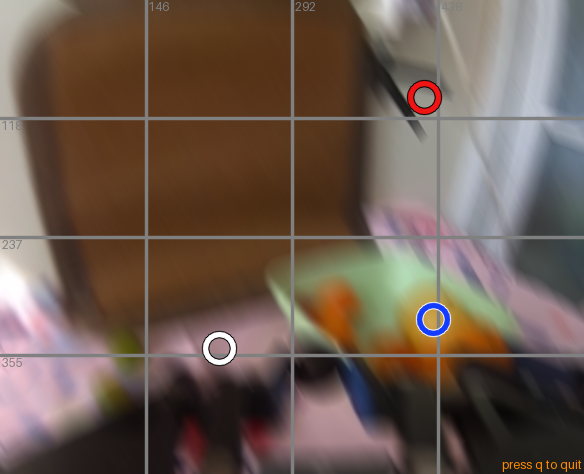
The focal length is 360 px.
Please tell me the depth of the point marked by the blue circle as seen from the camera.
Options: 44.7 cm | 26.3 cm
26.3 cm

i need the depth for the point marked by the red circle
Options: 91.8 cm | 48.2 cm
48.2 cm

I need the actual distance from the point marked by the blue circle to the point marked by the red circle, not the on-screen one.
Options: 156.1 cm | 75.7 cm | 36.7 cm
36.7 cm

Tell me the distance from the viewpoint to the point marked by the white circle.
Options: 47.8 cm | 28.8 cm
28.8 cm

